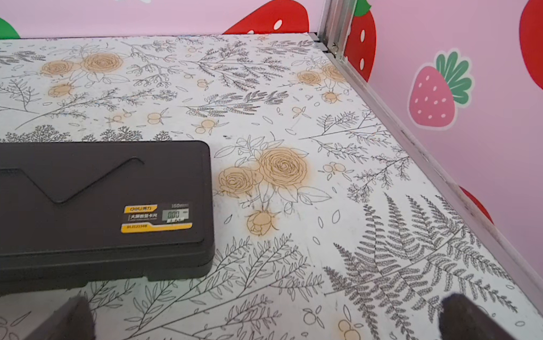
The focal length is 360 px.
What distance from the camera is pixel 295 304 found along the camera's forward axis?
0.722ft

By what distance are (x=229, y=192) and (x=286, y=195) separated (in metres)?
0.042

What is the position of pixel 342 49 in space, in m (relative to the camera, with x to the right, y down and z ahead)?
(0.106, -0.172, 0.522)

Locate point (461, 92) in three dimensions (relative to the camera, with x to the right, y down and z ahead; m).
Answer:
(0.182, -0.071, 0.339)

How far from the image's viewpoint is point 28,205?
8.16 inches

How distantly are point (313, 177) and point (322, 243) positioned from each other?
58mm

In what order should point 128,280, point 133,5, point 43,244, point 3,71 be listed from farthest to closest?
1. point 133,5
2. point 3,71
3. point 128,280
4. point 43,244

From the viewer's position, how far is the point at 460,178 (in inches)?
14.09

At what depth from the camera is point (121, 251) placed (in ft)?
0.651

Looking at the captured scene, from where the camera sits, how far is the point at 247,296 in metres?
0.219

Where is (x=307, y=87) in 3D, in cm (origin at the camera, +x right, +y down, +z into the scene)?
(3.9, -8.6, 38.1)

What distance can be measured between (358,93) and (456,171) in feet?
0.397

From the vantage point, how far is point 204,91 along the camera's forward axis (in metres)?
0.351

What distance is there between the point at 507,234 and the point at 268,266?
223mm

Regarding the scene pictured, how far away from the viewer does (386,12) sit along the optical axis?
0.424 metres

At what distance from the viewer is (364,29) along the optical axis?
47.2cm

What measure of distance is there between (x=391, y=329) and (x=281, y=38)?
0.346 metres

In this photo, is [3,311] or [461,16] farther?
[461,16]

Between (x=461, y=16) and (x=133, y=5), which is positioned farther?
(x=133, y=5)

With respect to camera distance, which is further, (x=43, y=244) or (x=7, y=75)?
(x=7, y=75)

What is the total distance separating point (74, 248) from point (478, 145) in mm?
330

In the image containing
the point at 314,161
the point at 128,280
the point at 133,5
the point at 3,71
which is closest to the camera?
the point at 128,280

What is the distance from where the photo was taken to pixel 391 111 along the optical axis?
447 millimetres
